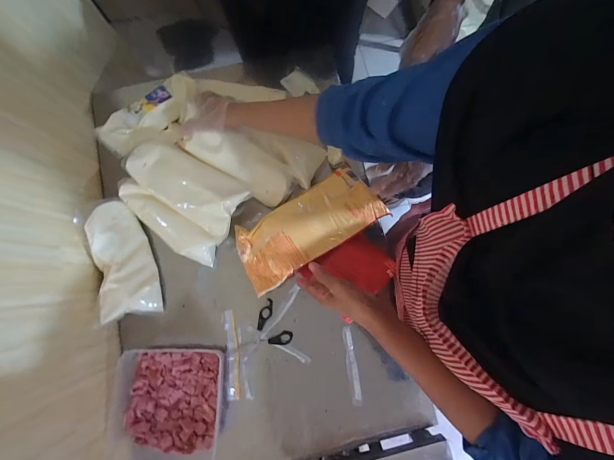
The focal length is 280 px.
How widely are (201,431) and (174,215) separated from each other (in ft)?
1.40

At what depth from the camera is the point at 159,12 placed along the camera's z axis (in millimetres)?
1569

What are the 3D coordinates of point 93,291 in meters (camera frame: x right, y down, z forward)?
(-0.422, 0.121, 0.552)

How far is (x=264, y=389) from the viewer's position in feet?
1.88

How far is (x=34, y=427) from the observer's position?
0.40 m

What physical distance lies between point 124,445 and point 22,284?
1.189 ft

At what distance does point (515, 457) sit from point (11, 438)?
60.5cm

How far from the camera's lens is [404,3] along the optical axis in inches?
51.33

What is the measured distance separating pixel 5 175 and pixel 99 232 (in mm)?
164

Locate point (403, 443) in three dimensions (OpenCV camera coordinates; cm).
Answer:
(19.6, 43.3, 56.7)

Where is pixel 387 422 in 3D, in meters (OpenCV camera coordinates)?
(0.163, 0.391, 0.568)

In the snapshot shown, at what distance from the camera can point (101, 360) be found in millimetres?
533

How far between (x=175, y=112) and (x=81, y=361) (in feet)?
1.70

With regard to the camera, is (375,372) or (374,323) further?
(375,372)

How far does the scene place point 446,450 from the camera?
0.53m

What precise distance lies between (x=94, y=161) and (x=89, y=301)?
1.042 ft

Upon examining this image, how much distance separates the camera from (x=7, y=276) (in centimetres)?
39.9

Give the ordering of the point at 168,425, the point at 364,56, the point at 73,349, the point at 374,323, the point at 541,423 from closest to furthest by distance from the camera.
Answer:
the point at 541,423
the point at 374,323
the point at 73,349
the point at 168,425
the point at 364,56

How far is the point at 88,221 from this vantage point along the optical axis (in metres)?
0.56

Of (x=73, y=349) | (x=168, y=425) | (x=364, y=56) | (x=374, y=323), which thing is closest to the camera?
(x=374, y=323)

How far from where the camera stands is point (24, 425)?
38.3cm

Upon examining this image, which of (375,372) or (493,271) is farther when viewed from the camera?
(375,372)

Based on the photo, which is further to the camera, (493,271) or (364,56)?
(364,56)
